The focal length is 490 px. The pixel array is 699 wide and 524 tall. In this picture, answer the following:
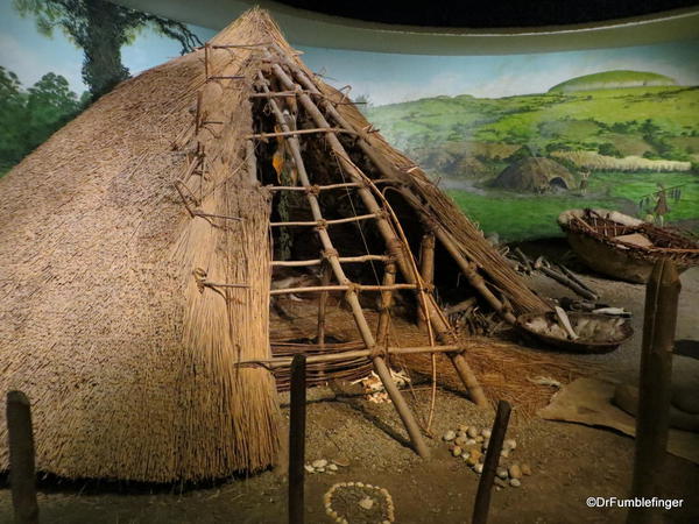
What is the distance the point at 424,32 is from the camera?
16.8 feet

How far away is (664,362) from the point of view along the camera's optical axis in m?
1.30

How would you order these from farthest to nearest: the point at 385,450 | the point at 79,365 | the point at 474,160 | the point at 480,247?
1. the point at 474,160
2. the point at 480,247
3. the point at 385,450
4. the point at 79,365

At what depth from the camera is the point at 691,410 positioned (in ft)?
8.50

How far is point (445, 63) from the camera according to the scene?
6.38 metres

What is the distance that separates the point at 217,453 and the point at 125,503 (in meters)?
0.42

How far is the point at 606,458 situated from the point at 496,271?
1.59m

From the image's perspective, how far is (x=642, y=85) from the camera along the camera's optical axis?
6.02 meters

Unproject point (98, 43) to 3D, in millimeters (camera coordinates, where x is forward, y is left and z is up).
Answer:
(4344, 2248, 1956)

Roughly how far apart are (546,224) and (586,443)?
15.6ft

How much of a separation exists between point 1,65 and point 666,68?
6813 millimetres

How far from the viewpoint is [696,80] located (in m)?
5.58

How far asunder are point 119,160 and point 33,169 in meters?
0.82

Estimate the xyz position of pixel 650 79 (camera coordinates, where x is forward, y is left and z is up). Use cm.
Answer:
(591, -367, 222)

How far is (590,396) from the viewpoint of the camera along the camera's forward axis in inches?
114

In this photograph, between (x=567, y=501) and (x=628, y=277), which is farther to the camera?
(x=628, y=277)

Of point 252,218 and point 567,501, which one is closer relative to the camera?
point 567,501

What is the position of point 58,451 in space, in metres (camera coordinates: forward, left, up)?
(1.90, 1.14, -0.74)

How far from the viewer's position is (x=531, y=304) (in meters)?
3.78

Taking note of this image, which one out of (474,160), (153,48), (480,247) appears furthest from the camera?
(474,160)

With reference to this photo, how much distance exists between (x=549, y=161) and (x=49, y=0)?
6.01m

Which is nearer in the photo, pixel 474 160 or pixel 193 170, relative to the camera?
pixel 193 170

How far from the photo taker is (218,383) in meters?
2.07
